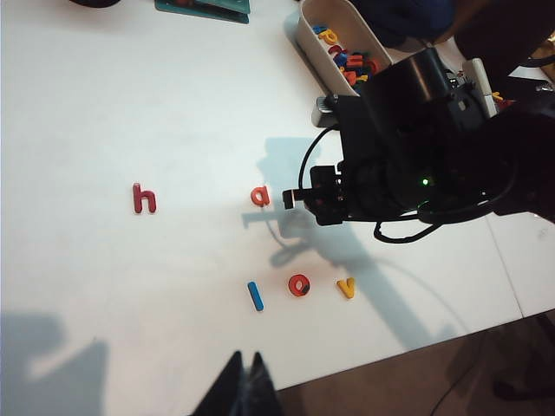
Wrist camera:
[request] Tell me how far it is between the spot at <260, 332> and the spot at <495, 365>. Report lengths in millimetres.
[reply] 1288 millimetres
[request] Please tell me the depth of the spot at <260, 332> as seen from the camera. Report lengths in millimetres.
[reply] 413 millimetres
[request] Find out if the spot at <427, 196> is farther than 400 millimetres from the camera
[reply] no
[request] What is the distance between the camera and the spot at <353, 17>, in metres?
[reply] 0.600 metres
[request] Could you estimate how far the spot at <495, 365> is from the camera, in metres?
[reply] 1.371 metres
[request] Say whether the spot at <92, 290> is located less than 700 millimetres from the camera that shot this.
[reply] yes
